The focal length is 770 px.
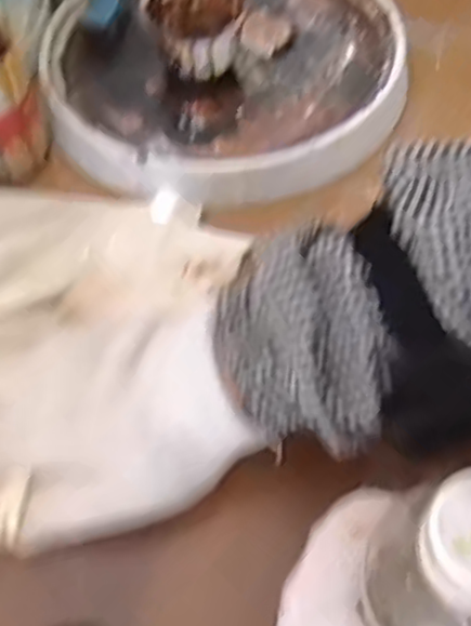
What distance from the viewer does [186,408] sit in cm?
32.4

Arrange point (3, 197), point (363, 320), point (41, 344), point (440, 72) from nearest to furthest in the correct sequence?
point (363, 320)
point (41, 344)
point (3, 197)
point (440, 72)

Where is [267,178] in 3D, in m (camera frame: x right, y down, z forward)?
(0.023, -0.097, 0.552)

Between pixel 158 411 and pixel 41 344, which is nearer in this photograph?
pixel 158 411

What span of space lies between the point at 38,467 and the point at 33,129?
1.045 feet

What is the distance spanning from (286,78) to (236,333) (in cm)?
36.3

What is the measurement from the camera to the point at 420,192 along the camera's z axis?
28.4 cm

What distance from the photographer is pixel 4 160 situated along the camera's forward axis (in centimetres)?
57.8

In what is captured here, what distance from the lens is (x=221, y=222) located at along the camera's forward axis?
57.5 cm

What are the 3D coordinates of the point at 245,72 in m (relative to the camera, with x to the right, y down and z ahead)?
(0.008, -0.198, 0.631)

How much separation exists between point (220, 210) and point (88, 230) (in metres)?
0.099

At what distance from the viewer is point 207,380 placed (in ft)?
1.063

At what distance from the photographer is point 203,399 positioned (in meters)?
0.323

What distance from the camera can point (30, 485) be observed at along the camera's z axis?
34.4 centimetres

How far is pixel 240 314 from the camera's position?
322 millimetres

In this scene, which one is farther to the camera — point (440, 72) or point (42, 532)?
point (440, 72)

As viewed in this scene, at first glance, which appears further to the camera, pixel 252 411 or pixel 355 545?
pixel 252 411

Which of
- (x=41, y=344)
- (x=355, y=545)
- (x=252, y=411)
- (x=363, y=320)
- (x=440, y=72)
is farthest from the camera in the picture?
(x=440, y=72)

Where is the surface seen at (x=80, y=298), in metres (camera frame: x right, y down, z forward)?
(-0.084, -0.008, 0.419)

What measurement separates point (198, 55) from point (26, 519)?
38.7 centimetres

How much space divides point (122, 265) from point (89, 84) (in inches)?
9.92

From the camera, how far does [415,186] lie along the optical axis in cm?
28.6

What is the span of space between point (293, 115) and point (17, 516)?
14.81 inches
